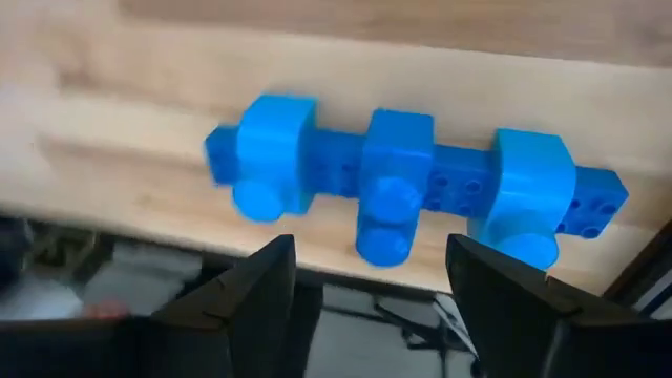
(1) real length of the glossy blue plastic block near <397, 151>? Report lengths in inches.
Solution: 2.8 in
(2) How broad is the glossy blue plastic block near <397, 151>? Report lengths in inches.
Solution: 1.1 in
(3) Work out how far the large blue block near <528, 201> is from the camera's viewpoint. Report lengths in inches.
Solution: 5.7 in
